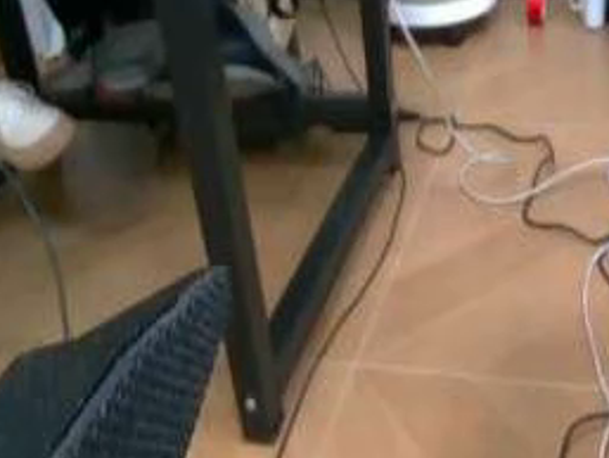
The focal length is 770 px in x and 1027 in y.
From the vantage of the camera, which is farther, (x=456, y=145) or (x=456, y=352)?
(x=456, y=145)

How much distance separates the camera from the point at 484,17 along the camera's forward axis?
7.834 ft

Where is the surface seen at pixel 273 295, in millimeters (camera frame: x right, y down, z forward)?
(-49, 93, 1466)

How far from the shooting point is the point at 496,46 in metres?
2.194

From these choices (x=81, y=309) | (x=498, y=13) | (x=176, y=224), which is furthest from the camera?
(x=498, y=13)

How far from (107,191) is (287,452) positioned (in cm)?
91.2

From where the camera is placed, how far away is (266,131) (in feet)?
6.389

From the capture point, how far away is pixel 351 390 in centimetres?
122.0

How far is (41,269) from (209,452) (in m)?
0.640

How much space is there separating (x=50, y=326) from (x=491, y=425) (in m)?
0.833

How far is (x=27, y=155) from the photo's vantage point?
1503mm

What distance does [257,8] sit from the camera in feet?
6.443

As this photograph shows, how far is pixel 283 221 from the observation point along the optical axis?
65.35 inches

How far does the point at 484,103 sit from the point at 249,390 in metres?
1.046

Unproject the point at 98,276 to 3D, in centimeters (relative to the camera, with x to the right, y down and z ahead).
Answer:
(-38.9, 7.2, 161.9)

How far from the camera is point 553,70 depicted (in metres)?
2.018

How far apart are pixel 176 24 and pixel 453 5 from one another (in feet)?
4.543

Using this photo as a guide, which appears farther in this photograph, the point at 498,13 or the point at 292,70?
the point at 498,13

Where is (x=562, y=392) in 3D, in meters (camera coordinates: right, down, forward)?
(0.394, 0.187, 1.113)

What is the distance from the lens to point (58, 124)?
151.0 centimetres

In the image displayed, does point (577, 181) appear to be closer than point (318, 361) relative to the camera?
No

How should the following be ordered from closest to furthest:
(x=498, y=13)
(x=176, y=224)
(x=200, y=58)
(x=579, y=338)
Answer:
(x=200, y=58) → (x=579, y=338) → (x=176, y=224) → (x=498, y=13)

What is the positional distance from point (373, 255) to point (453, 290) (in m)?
0.196
